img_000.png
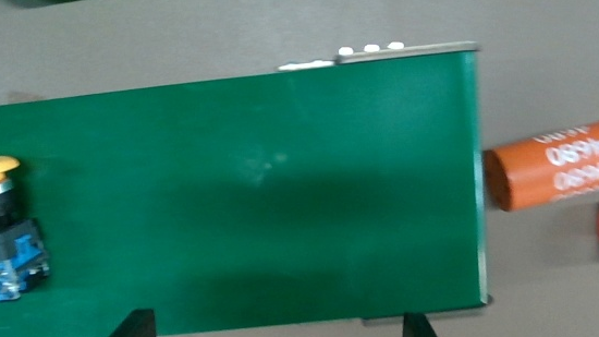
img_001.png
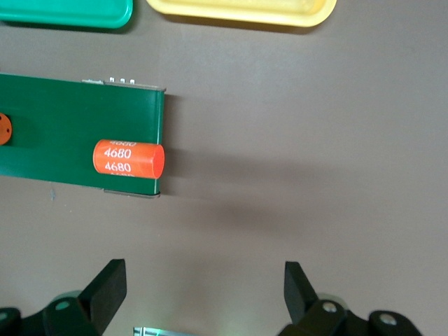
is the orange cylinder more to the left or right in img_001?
Left
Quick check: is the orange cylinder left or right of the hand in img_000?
Right
